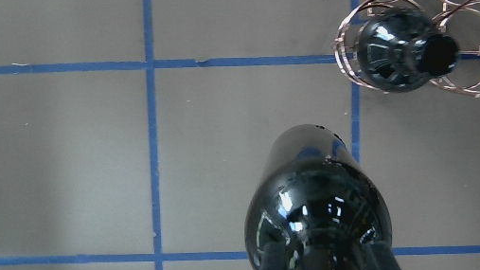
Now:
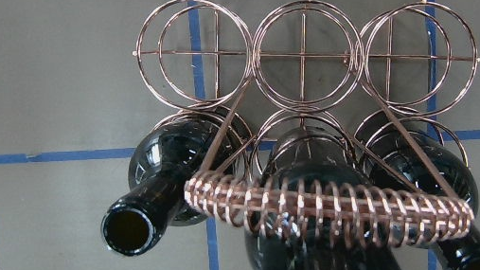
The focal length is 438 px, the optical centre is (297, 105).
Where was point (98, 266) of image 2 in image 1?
[252, 165]
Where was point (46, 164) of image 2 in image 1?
[213, 69]
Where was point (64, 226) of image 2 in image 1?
[224, 127]
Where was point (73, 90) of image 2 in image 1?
[243, 2]
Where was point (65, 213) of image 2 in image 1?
[226, 115]
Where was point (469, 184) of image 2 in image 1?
out of view
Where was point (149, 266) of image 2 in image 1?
hidden
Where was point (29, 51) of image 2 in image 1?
out of view
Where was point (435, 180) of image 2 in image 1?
out of view
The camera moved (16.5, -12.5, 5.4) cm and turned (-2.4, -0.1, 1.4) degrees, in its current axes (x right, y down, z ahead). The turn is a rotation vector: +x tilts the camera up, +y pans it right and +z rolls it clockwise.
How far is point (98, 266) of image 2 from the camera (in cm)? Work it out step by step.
Same point in image 1: (252, 165)
Lens distortion: small
With the camera's turn undone = (252, 165) rotated by (2.4, 0.1, -1.4) degrees = (254, 147)
Disparity in x = 254 - 98 = 156 px
Pixels from centre = 254 - 297 = -43 px
Depth = (focal length * move right - pixels from centre * move ahead) / disparity = (438 * 16.5 - (-43) * 5.4) / 156 = (7227 - (-232.2)) / 156 = 7459.2 / 156 = 47.8 cm
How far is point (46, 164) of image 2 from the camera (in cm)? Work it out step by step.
Same point in image 1: (213, 69)
Lens distortion: small
With the camera's turn undone = (213, 69) rotated by (2.4, 0.1, -1.4) degrees = (212, 53)
Disparity in x = 212 - 46 = 166 px
Pixels from centre = 212 - 297 = -85 px
Depth = (focal length * move right - pixels from centre * move ahead) / disparity = (438 * 16.5 - (-85) * 5.4) / 166 = (7227 - (-459)) / 166 = 7686 / 166 = 46.3 cm
